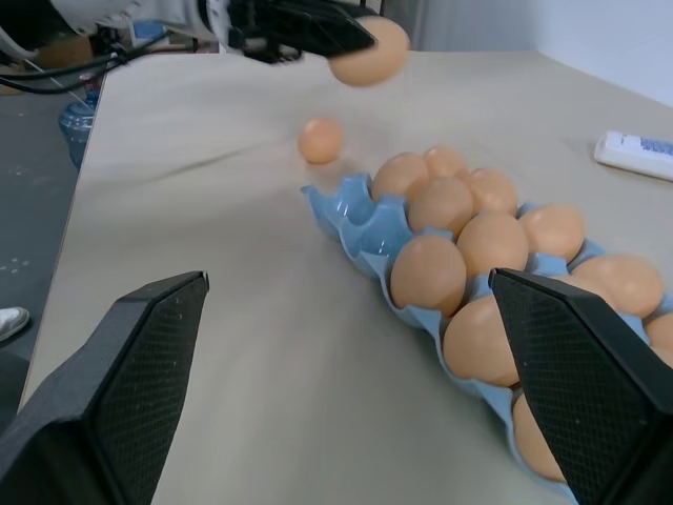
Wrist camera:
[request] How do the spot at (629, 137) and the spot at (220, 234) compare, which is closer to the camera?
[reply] Comparing the spot at (629, 137) and the spot at (220, 234), the smaller distance from the camera belongs to the spot at (220, 234).
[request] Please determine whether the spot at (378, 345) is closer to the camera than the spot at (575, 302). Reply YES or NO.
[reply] NO
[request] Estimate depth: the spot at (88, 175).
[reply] The depth at the spot at (88, 175) is 13.7 inches.
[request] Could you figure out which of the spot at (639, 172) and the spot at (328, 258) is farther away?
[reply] Looking at the spot at (639, 172) and the spot at (328, 258), the one further back is the spot at (639, 172).
